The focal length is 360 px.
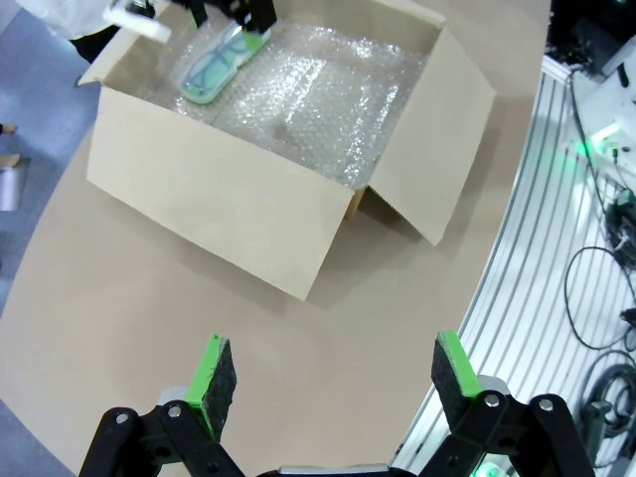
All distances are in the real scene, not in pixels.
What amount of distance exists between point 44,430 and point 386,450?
48.4cm

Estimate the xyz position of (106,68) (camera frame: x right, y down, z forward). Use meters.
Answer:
(-0.275, -0.229, 0.374)

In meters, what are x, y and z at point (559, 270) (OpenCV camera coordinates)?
(0.438, 0.049, 0.548)

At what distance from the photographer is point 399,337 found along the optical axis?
39.6 cm

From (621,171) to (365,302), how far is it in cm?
64.0

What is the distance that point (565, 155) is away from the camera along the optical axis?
0.597 meters

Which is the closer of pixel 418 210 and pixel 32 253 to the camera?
pixel 418 210

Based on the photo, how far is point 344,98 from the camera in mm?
447

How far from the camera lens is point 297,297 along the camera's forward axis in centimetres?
40.7

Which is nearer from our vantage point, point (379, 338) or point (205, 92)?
point (379, 338)

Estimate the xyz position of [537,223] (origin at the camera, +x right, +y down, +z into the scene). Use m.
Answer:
(0.396, -0.038, 0.567)

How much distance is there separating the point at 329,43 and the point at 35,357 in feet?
2.068

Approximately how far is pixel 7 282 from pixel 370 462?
1.937 meters

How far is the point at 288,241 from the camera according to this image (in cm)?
36.5

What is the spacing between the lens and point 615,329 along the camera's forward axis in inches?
20.50

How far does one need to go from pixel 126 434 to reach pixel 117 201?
43.4cm

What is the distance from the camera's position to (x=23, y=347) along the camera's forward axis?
1.288 ft

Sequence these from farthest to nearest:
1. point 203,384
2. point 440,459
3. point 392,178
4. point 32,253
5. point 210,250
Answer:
point 32,253, point 210,250, point 392,178, point 203,384, point 440,459

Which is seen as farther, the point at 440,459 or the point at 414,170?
the point at 414,170

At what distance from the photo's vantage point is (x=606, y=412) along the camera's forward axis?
431mm

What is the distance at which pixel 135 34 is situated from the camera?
15.24 inches

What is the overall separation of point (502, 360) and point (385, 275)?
29.4 centimetres

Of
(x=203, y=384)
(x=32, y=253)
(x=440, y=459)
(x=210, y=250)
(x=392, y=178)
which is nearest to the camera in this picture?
(x=440, y=459)
